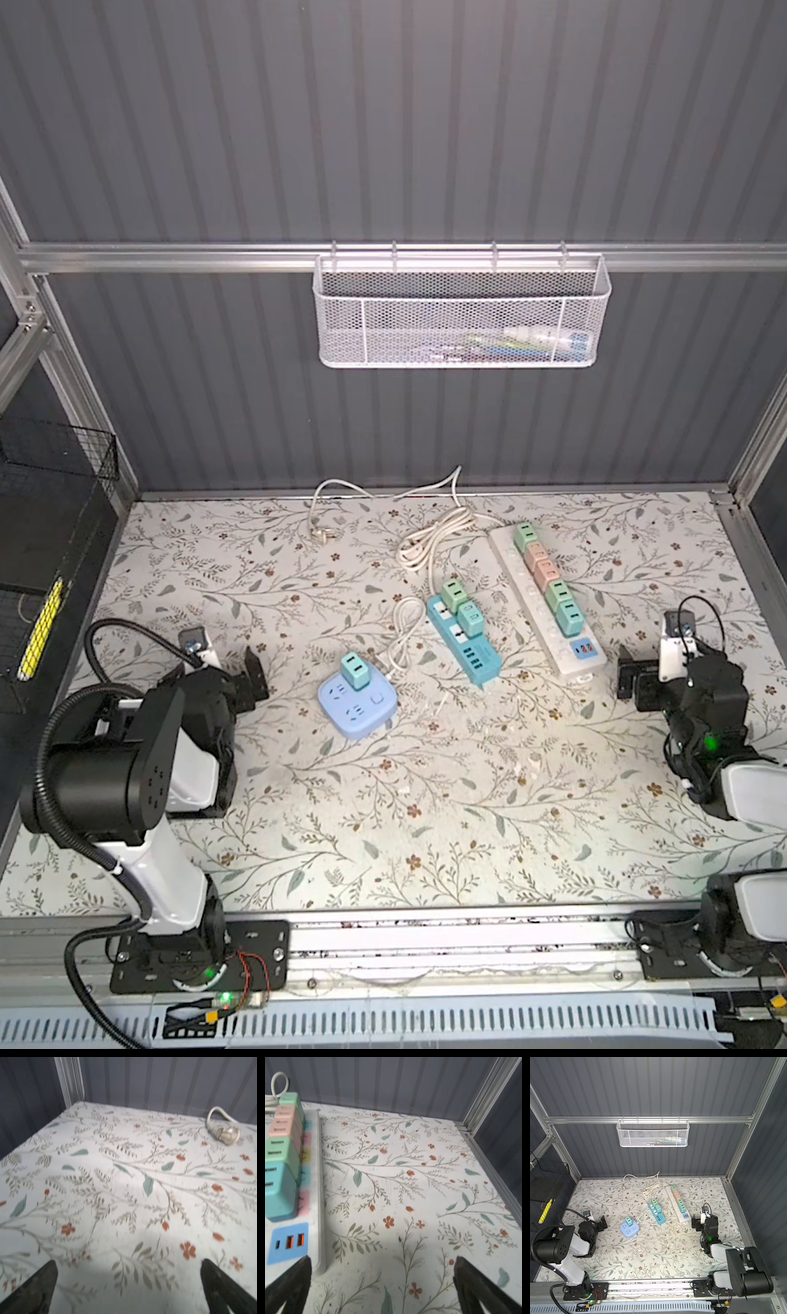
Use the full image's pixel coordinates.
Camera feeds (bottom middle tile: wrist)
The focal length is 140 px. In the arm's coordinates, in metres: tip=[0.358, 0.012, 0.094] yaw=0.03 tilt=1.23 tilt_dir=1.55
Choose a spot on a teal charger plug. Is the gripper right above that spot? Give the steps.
Teal charger plug: at (274, 1190)
Going straight down, the gripper lands at: (371, 1289)
Gap right in the picture ≈ -0.092 m
Gap up in the picture ≈ 0.055 m
Picture right, in the arm's axes = (cos(yaw), sin(yaw)) = (cos(0.03), sin(0.03)) = (1.000, 0.030)
Picture up, in the arm's axes = (-sin(yaw), cos(yaw)) = (-0.030, 1.000)
Move = gap right · picture right + gap up · picture up = -0.092 · (1.000, 0.030) + 0.055 · (-0.030, 1.000) = (-0.094, 0.052) m
Goal = tip + move = (0.358, 0.012) + (-0.094, 0.052) = (0.264, 0.064) m
Distance to move = √((-0.094)² + 0.052²) = 0.107 m
Lined up (within 0.02 m)? 0.107 ≥ 0.02, so no
